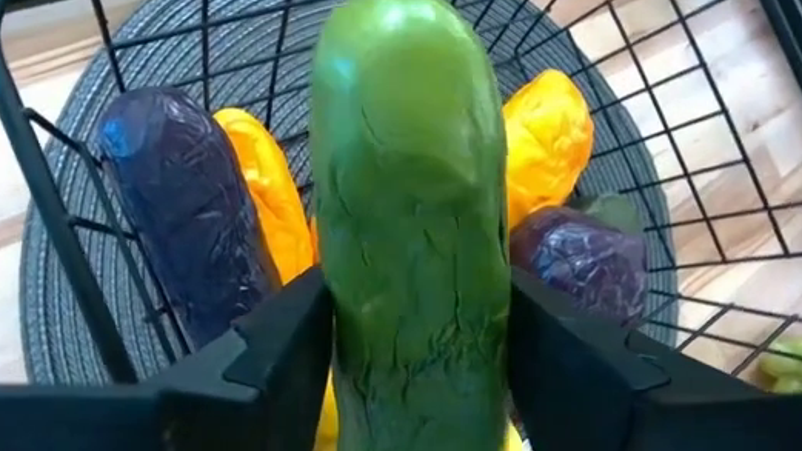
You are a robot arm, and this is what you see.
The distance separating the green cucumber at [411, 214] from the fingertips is 0.031 m.
